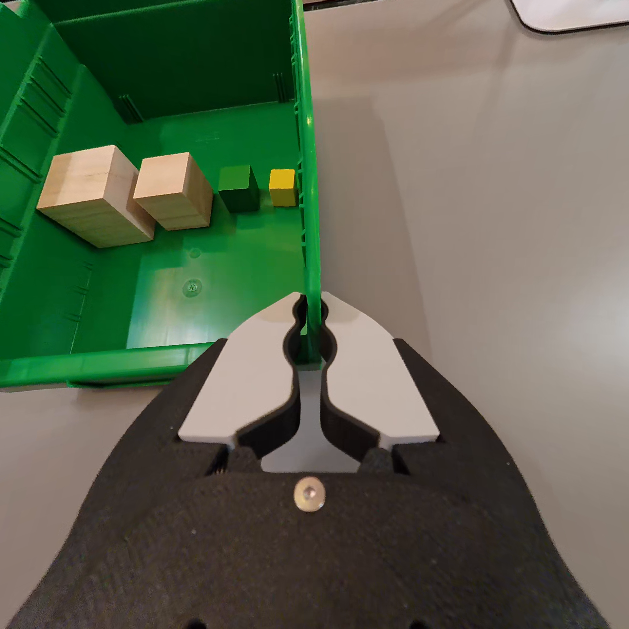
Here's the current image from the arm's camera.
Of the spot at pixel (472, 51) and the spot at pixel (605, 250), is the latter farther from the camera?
No

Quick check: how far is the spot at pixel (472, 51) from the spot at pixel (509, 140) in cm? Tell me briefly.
approx 12.7 cm

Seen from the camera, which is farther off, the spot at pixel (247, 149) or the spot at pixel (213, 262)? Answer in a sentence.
The spot at pixel (247, 149) is deeper.

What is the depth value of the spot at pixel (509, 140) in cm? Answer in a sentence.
It's about 23.4 cm away.

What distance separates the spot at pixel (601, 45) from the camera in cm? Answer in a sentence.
The depth is 26.1 cm.

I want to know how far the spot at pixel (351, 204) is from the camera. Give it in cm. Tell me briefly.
Maybe 22.7 cm.

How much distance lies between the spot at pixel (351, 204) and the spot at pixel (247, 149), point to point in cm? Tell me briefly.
Approximately 11.9 cm.

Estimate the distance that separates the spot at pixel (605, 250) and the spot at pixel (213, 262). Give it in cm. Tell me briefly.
Roughly 29.5 cm in a straight line.

